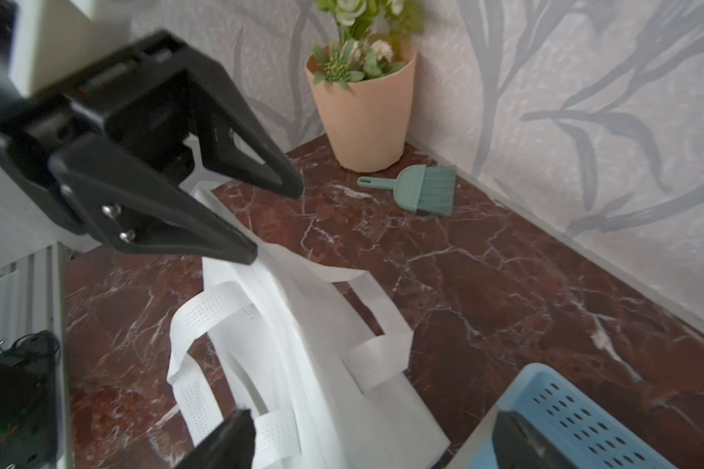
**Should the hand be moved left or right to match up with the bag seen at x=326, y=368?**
left

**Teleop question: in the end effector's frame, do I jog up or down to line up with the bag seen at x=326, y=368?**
down

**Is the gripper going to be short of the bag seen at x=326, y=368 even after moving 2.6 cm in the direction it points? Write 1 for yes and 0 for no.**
1

